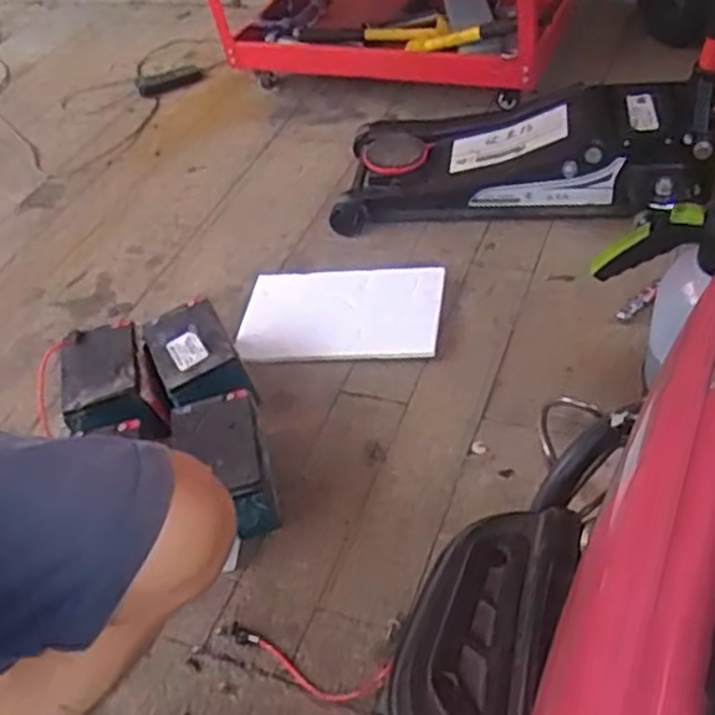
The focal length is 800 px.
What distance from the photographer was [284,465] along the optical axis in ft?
3.298

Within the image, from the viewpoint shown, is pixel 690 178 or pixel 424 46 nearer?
pixel 690 178

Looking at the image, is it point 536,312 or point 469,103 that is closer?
point 536,312

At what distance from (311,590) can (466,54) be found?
1016 millimetres

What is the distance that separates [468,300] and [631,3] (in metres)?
0.958

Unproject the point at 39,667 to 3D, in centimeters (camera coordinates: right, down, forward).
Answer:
(-22.1, 21.6, 57.9)

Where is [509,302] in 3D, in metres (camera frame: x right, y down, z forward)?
(0.225, -0.081, 1.161)

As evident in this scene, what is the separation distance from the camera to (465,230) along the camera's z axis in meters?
1.237

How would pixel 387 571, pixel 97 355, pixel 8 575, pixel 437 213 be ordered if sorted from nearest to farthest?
pixel 8 575 → pixel 387 571 → pixel 97 355 → pixel 437 213

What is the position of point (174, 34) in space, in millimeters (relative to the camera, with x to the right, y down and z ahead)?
(-440, -787, 1966)

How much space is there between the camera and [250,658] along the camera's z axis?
84.0 centimetres

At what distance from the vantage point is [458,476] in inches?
37.79

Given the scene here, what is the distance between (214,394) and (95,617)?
1.645 feet

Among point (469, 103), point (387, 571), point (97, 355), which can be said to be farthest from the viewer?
point (469, 103)

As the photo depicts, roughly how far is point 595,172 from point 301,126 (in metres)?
0.613

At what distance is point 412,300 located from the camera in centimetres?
114.5

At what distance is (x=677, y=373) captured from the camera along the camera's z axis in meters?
0.379

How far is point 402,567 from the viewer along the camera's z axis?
893 mm

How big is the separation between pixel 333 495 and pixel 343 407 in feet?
0.431

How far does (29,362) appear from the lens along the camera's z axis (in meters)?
1.193

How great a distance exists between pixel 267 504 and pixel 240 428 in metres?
0.094

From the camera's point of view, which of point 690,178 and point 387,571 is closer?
point 387,571

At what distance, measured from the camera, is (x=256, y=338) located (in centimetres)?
114.3
